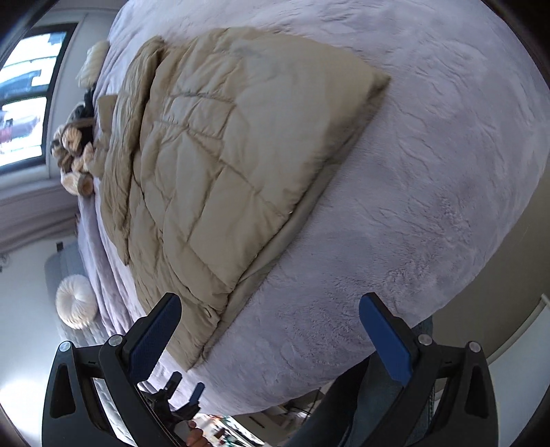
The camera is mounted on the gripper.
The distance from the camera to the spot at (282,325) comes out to 7.7 in.
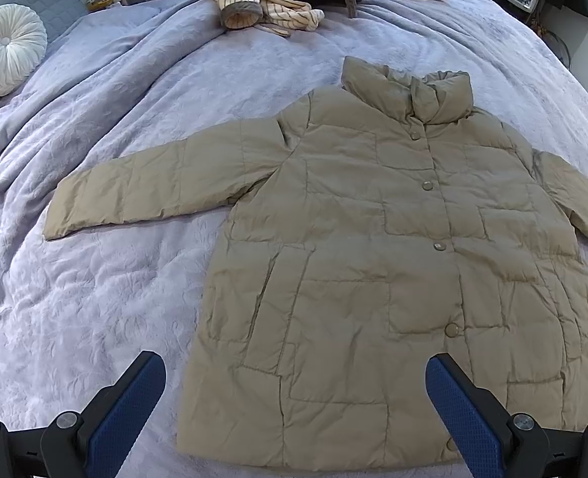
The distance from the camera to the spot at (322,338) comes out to 11.8 in.
